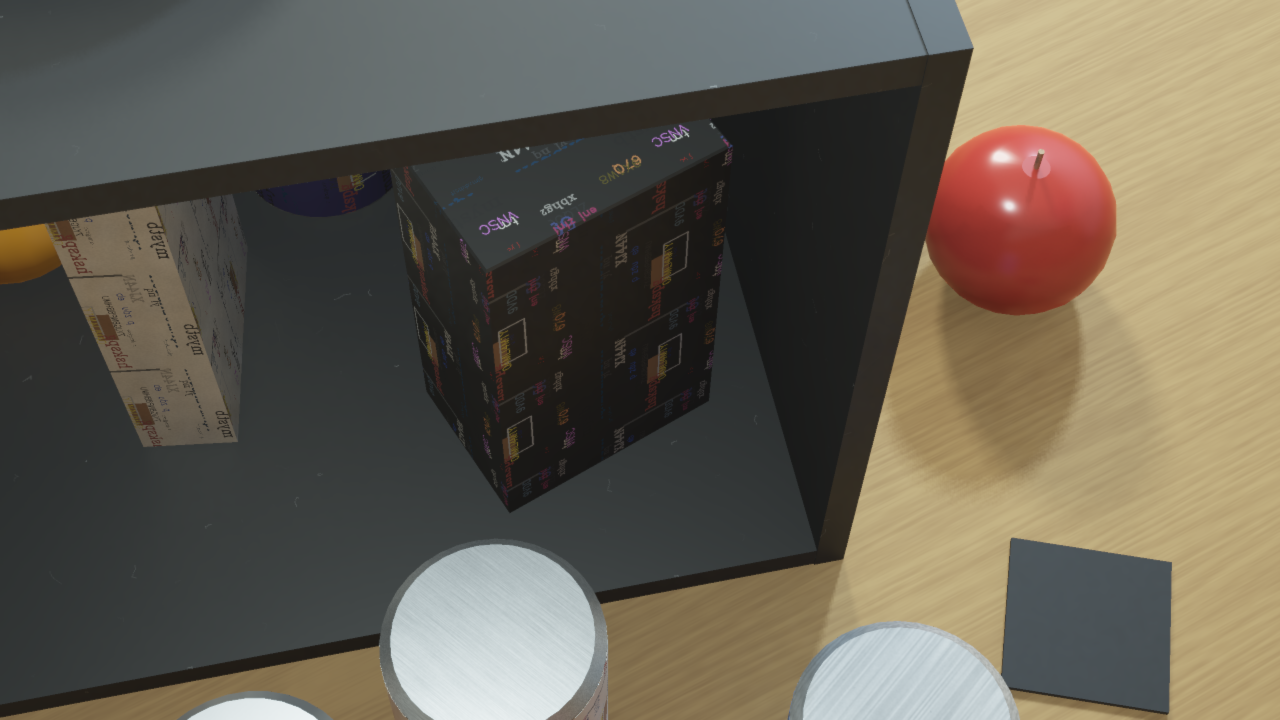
Operator: Range to the box located at (x=566, y=294)? In millimeters, please.
Robot: 624
Operator: At what distance from the camera does the tile located at (x=1088, y=626) appear? In millimeters, please.
Robot: 719
Operator: Give me the depth of pixel (x=136, y=220). In millimeters, please.
Robot: 613
Operator: How far is the box located at (x=566, y=294) located from the tile located at (x=1088, y=626)? In millimeters, please.
Robot: 253
Operator: how far away is pixel (x=471, y=332) from the camera in this shot
In millimeters, please.
Robot: 640
